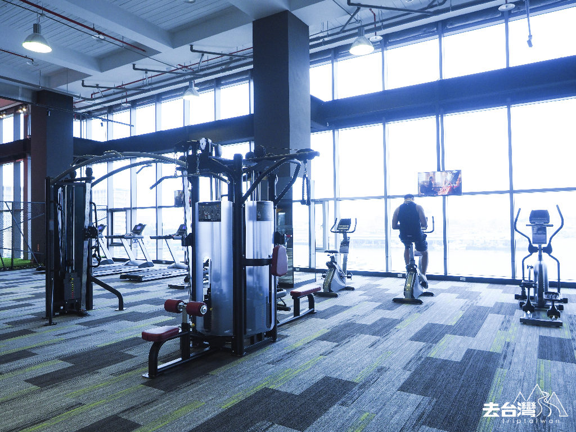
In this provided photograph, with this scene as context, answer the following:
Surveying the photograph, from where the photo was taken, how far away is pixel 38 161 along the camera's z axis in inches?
431

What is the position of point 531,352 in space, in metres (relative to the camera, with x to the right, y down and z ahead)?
(2.17, 1.22, 3.38)

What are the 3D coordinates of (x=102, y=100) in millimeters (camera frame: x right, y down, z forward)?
(-5958, -3698, 12188)

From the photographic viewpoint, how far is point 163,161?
175 inches

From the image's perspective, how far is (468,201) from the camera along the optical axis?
7516 mm

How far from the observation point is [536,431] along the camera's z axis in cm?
215

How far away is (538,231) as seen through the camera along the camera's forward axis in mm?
4867

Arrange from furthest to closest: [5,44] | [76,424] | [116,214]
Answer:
[116,214], [5,44], [76,424]

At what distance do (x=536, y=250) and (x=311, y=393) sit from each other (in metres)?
3.91

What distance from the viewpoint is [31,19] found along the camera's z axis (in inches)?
319

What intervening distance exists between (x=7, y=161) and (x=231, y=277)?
500 inches

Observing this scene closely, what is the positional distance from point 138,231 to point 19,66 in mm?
5583

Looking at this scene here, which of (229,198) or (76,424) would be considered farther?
(229,198)

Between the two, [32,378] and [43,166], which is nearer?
[32,378]

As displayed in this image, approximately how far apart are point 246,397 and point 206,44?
26.2ft

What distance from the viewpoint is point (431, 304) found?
5516 millimetres

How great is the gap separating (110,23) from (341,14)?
14.9ft

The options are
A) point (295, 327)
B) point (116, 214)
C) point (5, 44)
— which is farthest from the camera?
point (116, 214)

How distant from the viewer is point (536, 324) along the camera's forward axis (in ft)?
14.0

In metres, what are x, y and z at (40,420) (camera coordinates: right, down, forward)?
(-1.51, 1.25, 2.31)

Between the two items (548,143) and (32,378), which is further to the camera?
(548,143)

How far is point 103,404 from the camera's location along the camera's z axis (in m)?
2.52

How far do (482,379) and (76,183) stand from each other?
17.3 ft
